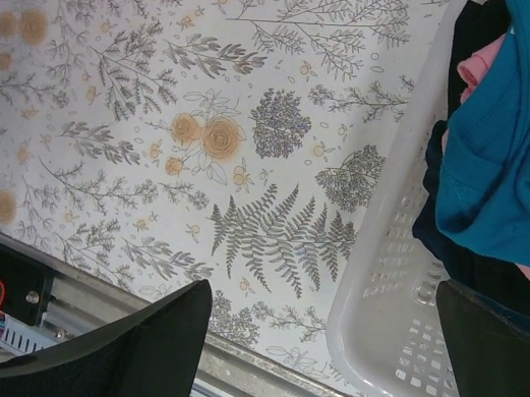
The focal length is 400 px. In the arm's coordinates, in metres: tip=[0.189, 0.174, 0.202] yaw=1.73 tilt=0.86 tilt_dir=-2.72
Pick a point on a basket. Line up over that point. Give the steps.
Basket: at (385, 334)
Where the gripper would land: (369, 260)
Error right in the picture ≈ 0.004 m
Error up in the picture ≈ -0.055 m
Picture right, in the arm's axes = (cos(yaw), sin(yaw)) = (cos(1.73), sin(1.73)) = (-0.159, 0.987)
Picture up, in the arm's axes = (-sin(yaw), cos(yaw)) = (-0.987, -0.159)
Move = error right × picture right + error up × picture up = 0.004 × (-0.159, 0.987) + (-0.055) × (-0.987, -0.159) = (0.054, 0.013) m
Goal = tip + move = (0.189, 0.174) + (0.054, 0.013) = (0.243, 0.187) m
Length of the move = √(0.054² + 0.013²) = 0.056 m
Lined up before the move (within 0.02 m)? 0.056 ≥ 0.02, so no
